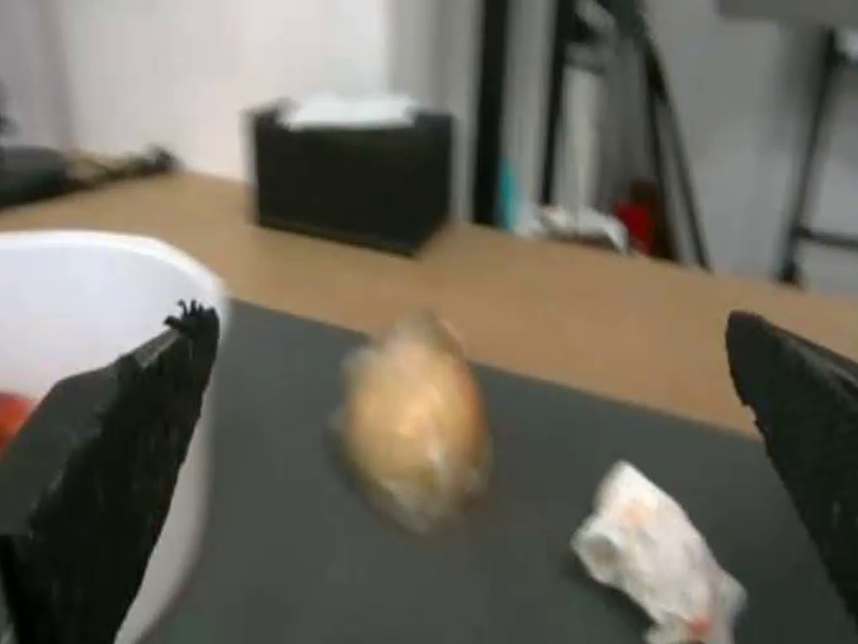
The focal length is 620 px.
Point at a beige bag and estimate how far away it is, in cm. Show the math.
Pixel: (411, 421)
Edges: (348, 461), (480, 392)
Size in pixels = sqrt((480 - 348)^2 + (461 - 392)^2) = 149 px
Actual size ≈ 8.3 cm
Distance from the camera = focal length * actual size / size in pixels = 620 * 8.3 / 149 = 34.5 cm
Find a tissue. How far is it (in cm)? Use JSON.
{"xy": [655, 558], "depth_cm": 28.1}
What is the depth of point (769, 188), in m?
2.59
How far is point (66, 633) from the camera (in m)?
0.08
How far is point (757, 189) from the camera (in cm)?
260.5
